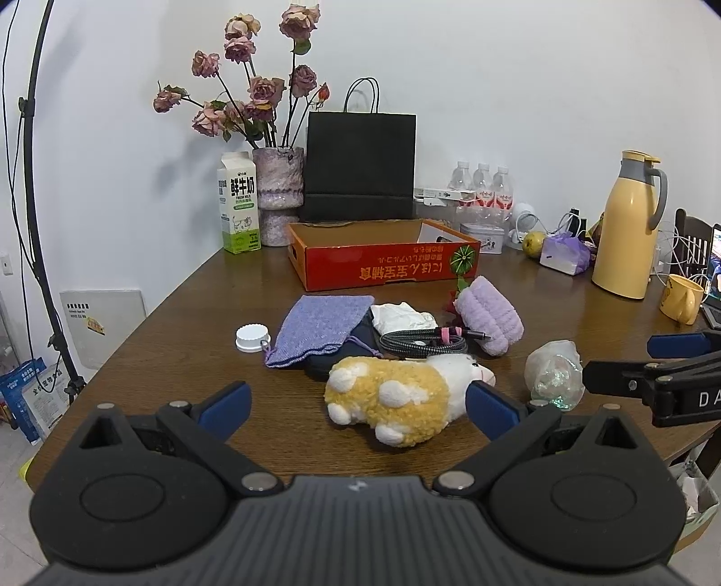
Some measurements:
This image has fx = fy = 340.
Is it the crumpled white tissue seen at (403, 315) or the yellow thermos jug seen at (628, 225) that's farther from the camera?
yellow thermos jug
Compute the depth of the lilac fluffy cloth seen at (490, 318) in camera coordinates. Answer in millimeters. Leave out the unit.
352
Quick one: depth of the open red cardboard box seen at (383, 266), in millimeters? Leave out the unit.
548
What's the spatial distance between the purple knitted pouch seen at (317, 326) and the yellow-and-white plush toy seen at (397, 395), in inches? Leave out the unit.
6.4
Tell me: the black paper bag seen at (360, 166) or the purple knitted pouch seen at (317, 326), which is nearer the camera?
purple knitted pouch
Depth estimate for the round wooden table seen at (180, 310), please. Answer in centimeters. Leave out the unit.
45.5
